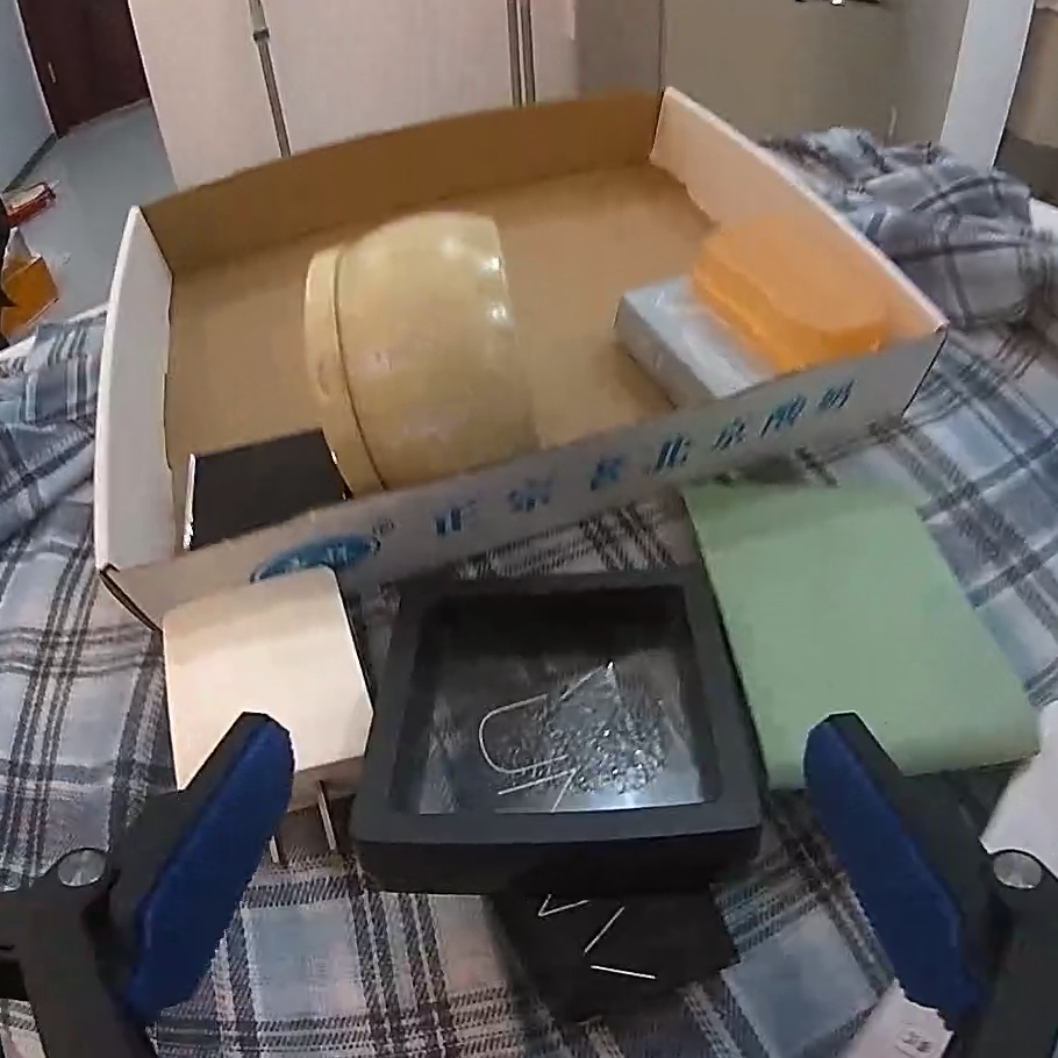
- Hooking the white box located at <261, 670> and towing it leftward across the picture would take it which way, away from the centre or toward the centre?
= away from the centre
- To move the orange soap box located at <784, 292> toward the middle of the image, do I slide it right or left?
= left
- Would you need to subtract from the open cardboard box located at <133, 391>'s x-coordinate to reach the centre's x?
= no
